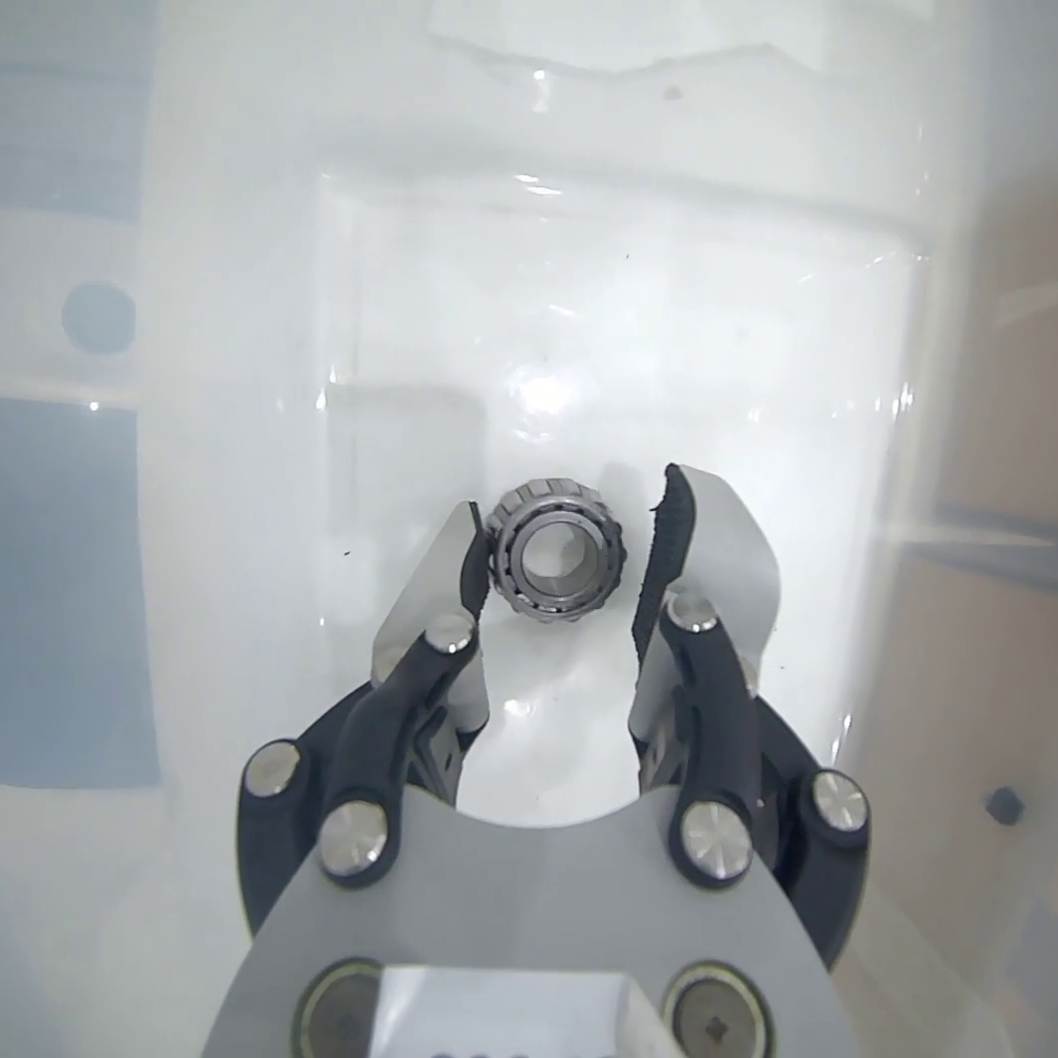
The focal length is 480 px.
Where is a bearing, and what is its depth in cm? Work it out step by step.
Position in the image: (557, 548)
Opposite edges: (550, 478), (565, 621)
Apparent span = sqrt((565 - 550)**2 + (621 - 478)**2) = 144 px
True span ~ 3.7 cm
Depth = focal length * true span / apparent span = 480 * 3.7 / 144 = 12.3 cm
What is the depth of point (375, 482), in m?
0.13
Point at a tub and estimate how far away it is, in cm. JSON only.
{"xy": [733, 331], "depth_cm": 13.2}
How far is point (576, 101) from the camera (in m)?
0.12
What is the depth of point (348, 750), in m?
0.07
